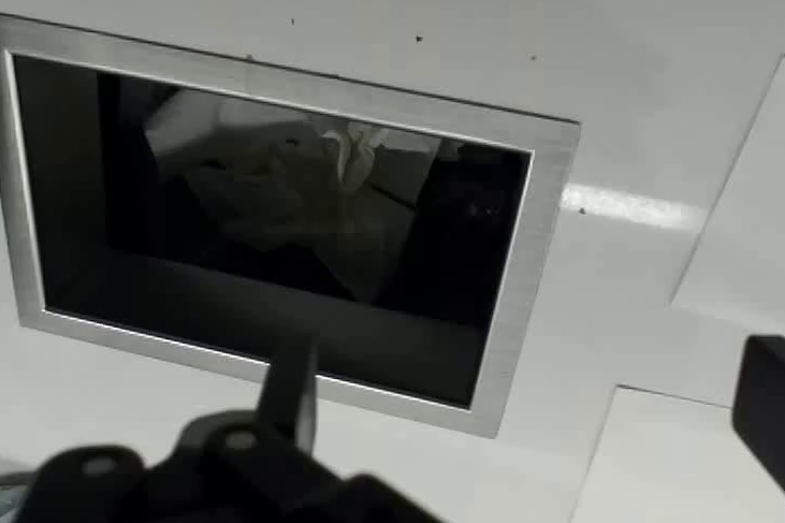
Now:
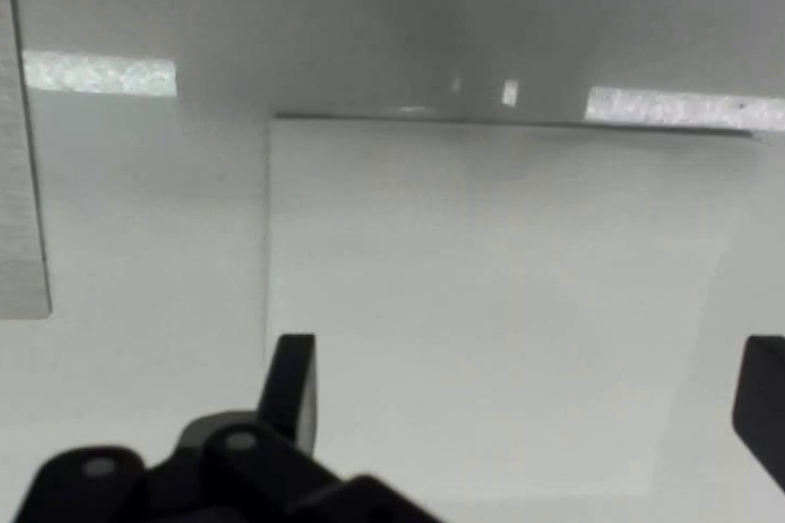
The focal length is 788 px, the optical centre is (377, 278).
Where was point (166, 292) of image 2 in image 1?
[548, 440]
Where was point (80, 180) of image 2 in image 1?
[527, 391]
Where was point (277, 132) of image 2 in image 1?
[619, 391]
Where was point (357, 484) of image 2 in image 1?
on the gripper
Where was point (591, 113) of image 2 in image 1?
hidden
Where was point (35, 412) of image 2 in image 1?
[471, 474]
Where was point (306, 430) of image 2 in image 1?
on the gripper
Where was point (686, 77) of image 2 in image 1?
out of view
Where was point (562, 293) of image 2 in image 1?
[745, 483]
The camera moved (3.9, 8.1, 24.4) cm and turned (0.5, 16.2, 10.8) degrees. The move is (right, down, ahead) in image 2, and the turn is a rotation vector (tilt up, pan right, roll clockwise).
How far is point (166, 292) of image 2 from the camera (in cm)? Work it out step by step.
Same point in image 1: (548, 440)
Lens distortion: small
Without the rotation = (548, 440) rotated by (-0.5, -16.2, -10.8) degrees = (351, 430)
Shift in x = 351 - 166 = 185 px
Pixels from centre = 351 - 377 = -26 px
Depth = (focal length * move right - pixels from centre * move ahead) / shift = (788 * 3.9 - (-26) * 24.4) / 185 = (3073.2 - (-634.4)) / 185 = 3707.6 / 185 = 20.0 cm
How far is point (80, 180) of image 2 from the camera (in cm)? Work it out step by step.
Same point in image 1: (527, 391)
Lens distortion: small
Without the rotation = (527, 391) rotated by (-0.5, -16.2, -10.8) degrees = (322, 387)
Shift in x = 322 - 80 = 242 px
Pixels from centre = 322 - 377 = -55 px
Depth = (focal length * move right - pixels from centre * move ahead) / shift = (788 * 3.9 - (-55) * 24.4) / 242 = (3073.2 - (-1342)) / 242 = 4415.2 / 242 = 18.2 cm
